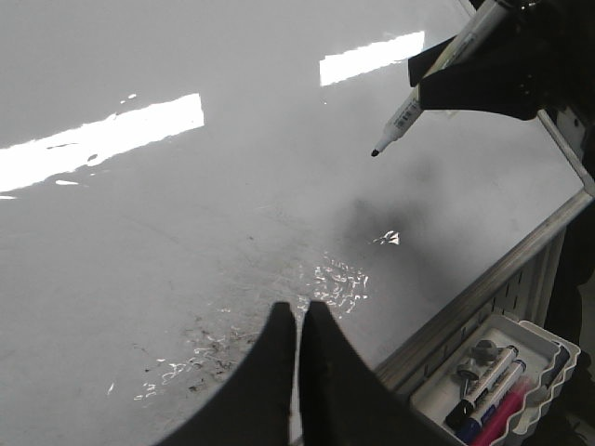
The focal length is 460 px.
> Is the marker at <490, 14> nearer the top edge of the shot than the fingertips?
Yes.
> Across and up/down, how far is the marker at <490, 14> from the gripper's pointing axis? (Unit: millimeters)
Move the gripper 117 mm right and 81 mm up.
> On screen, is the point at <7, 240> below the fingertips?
No.
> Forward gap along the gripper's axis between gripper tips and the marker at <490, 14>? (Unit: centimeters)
The marker at <490, 14>: 19.7 cm.
